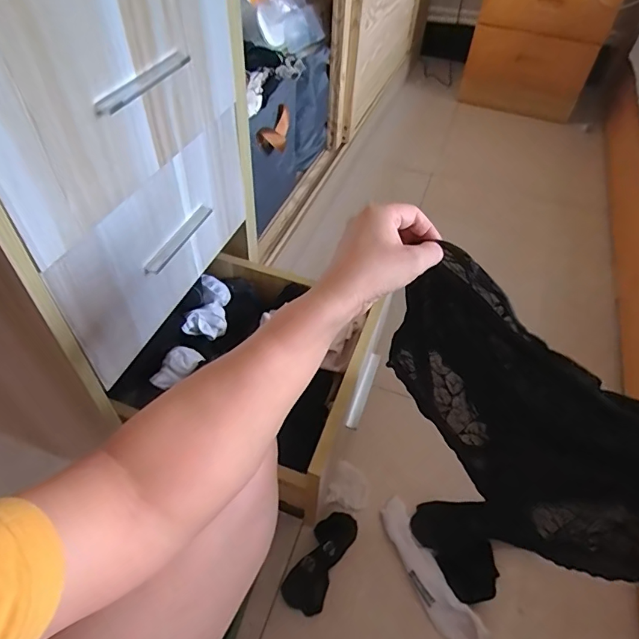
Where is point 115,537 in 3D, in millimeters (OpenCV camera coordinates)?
(-121, 129, 275)

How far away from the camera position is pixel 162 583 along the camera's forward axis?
12.98 inches

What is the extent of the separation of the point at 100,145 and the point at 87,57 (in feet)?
0.24

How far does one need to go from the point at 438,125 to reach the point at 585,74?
0.51 m

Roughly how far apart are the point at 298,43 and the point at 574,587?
3.832 feet

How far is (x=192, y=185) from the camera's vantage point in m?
0.59

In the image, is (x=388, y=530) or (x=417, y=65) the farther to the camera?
(x=417, y=65)

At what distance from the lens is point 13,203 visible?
0.36 metres

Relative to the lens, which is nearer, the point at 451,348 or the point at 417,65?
the point at 451,348

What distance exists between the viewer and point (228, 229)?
719 millimetres

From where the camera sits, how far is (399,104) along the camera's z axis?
172.8cm

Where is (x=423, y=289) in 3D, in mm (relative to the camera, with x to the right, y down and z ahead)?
(103, -30, 459)

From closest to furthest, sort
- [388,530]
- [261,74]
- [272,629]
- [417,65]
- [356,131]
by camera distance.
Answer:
[272,629] → [388,530] → [261,74] → [356,131] → [417,65]

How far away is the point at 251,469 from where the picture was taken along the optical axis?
0.34 m

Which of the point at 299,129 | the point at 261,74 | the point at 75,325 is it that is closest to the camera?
the point at 75,325

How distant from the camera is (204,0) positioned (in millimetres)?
498

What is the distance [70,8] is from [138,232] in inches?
8.58

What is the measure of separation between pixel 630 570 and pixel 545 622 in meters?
0.37

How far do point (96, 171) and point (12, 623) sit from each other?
0.36 metres

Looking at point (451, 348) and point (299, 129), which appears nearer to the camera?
point (451, 348)

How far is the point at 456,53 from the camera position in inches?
76.50

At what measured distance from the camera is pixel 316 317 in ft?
1.12

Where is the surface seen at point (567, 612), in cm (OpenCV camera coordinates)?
(35.3, 41.8, 66.1)
